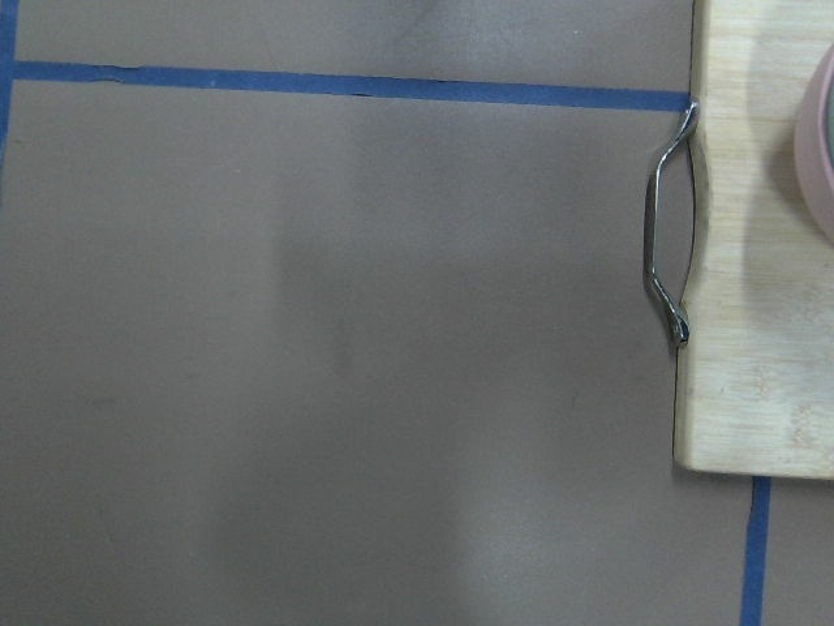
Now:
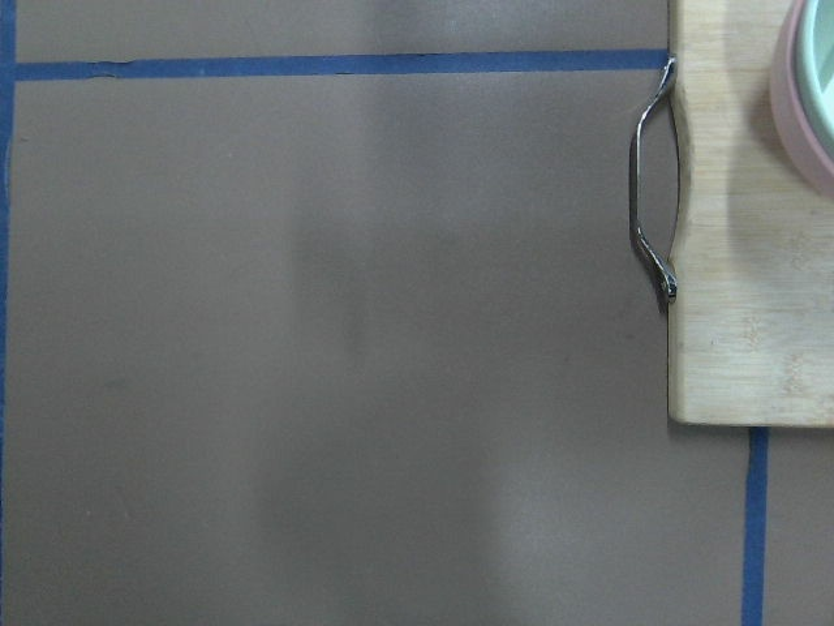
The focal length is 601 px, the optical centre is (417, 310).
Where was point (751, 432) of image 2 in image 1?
[754, 479]
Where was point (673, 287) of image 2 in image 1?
[685, 332]
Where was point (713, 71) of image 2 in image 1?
[735, 118]
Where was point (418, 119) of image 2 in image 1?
[435, 146]
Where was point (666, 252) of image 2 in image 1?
[678, 295]
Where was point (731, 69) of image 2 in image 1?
[753, 118]
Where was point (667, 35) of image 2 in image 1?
[689, 79]
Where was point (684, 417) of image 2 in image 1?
[691, 464]
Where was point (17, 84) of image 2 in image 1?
[15, 82]
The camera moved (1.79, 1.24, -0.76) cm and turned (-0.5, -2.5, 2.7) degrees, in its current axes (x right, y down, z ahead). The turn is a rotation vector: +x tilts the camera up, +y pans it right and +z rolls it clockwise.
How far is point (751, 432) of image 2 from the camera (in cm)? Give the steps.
Match in image 1: (754, 479)
Lens distortion: small
Without the rotation = (754, 479) rotated by (0.5, 2.5, -2.7) degrees = (796, 461)
Parallax in x = 796 - 751 = 45 px
Pixels from centre = 796 - 417 = 379 px
Depth = (focal length * move right - pixels from centre * move ahead) / parallax = (601 * 1.79 - 379 * (-0.76)) / 45 = (1075.79 - (-288.04)) / 45 = 1363.83 / 45 = 30.3 cm
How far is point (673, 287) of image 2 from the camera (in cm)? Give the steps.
Match in image 1: (685, 332)
Lens distortion: small
Without the rotation = (685, 332) rotated by (0.5, 2.5, -2.7) degrees = (718, 314)
Parallax in x = 718 - 673 = 45 px
Pixels from centre = 718 - 417 = 301 px
Depth = (focal length * move right - pixels from centre * move ahead) / parallax = (601 * 1.79 - 301 * (-0.76)) / 45 = (1075.79 - (-228.76)) / 45 = 1304.55 / 45 = 29.0 cm
